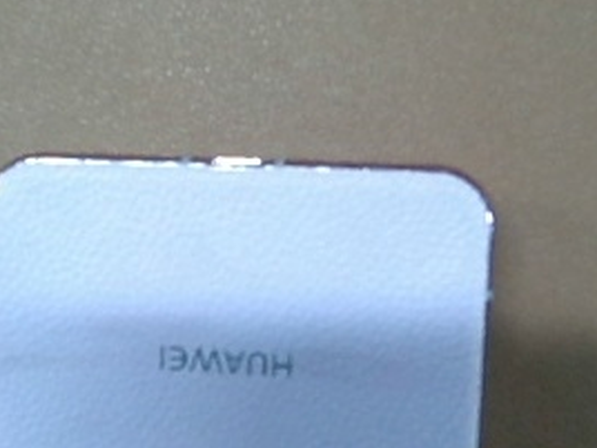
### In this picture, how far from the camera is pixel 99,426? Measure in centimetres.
roughly 12.5 cm

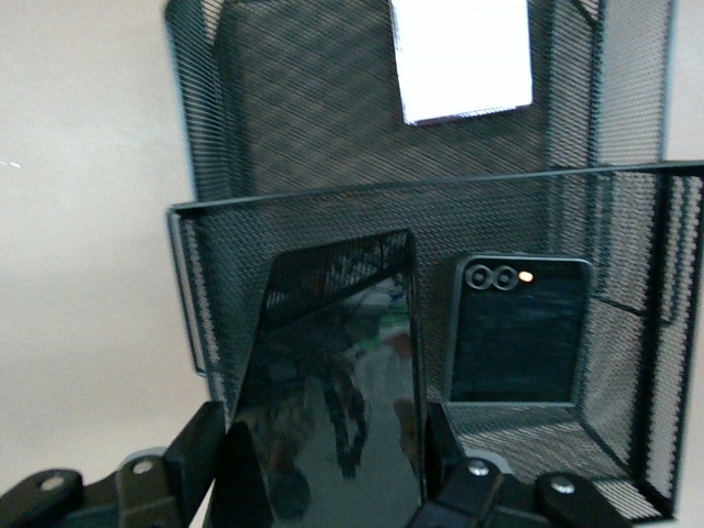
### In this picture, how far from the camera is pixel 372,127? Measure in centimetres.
roughly 32.5 cm

